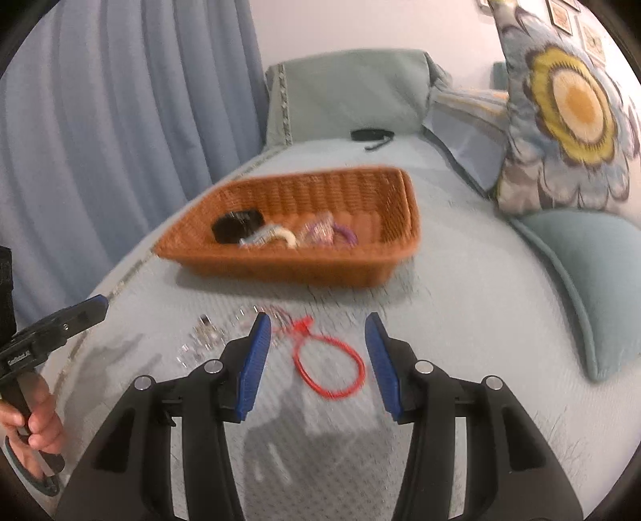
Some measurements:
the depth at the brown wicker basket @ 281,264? 19.1cm
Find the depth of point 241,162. 97.4cm
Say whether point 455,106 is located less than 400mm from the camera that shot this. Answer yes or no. no
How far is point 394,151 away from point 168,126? 73.0cm
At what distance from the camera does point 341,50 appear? 84.1cm
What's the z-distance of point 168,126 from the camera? 61.2cm
